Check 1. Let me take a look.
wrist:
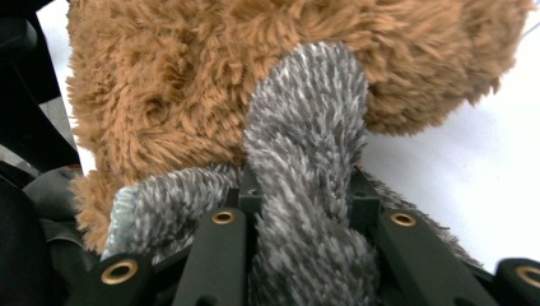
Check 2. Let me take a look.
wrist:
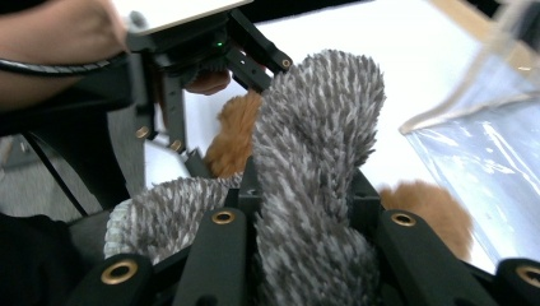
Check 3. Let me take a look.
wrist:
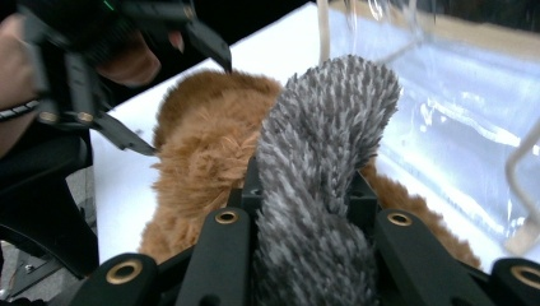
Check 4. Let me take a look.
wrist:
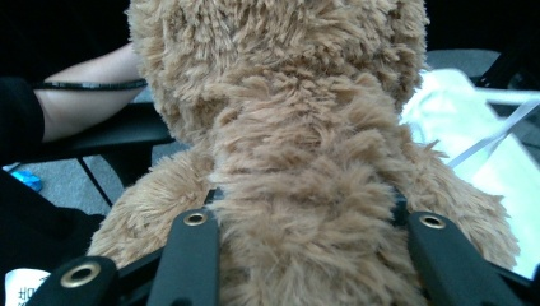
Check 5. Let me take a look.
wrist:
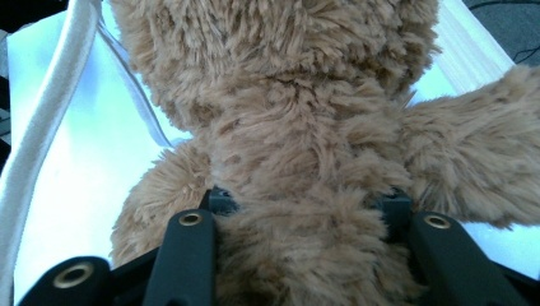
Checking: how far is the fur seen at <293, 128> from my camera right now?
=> 8.1 cm
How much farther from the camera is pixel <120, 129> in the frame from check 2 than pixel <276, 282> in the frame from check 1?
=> 116.9 cm
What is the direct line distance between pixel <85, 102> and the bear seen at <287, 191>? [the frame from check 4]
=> 43.7 cm
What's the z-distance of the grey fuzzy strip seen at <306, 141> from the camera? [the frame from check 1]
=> 7.8 cm
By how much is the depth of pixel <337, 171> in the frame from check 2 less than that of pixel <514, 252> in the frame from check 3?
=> 11.0 cm
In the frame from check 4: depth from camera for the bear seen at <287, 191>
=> 7.6 cm
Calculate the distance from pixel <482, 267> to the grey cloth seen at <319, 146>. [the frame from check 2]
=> 25.6 cm
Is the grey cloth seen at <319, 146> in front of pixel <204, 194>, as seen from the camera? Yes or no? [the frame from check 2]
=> yes
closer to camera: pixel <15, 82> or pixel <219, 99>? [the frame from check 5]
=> pixel <219, 99>
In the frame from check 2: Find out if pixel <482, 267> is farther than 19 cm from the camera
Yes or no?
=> yes
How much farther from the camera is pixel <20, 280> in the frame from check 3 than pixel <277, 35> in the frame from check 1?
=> 104.6 cm
